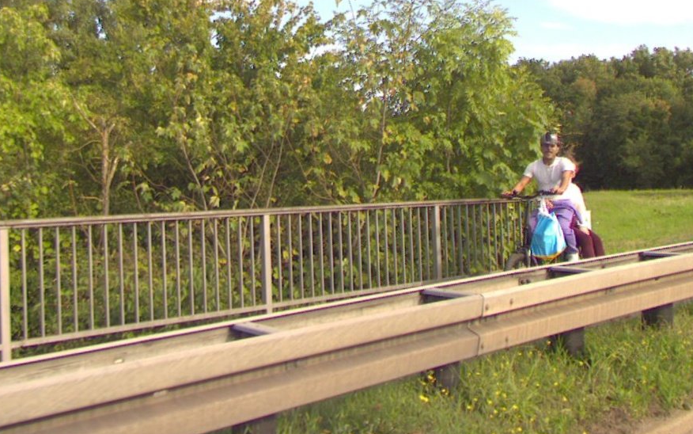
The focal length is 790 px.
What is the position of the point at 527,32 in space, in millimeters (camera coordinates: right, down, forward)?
(2012, -2002, 9102)

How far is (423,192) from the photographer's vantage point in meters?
9.49

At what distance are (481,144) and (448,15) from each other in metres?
1.69

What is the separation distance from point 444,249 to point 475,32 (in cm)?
250

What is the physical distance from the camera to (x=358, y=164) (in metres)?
10.9

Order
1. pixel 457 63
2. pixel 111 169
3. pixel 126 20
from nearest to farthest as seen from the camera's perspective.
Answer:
pixel 457 63 → pixel 126 20 → pixel 111 169

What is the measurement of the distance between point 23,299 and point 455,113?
26.4ft

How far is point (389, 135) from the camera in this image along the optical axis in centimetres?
969

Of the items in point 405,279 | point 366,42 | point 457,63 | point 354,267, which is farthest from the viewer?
point 366,42

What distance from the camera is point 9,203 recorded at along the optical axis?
12907 millimetres

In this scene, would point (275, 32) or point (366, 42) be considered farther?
point (275, 32)

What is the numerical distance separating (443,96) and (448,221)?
1.69m

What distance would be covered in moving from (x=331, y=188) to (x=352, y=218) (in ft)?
1.92

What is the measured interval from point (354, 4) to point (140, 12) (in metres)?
5.51

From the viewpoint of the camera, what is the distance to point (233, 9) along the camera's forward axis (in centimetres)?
1426

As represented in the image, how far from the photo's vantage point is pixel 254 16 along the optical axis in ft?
45.1

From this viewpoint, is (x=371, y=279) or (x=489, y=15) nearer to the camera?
(x=371, y=279)

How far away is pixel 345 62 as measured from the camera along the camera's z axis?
10.1 m

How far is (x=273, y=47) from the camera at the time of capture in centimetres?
1339

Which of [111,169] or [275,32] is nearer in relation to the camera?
[275,32]

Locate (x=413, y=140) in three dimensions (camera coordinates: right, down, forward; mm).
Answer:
(784, -890, 9607)

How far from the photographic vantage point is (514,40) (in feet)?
31.2

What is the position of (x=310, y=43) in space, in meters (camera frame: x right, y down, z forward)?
(-0.62, -2.90, 13.51)
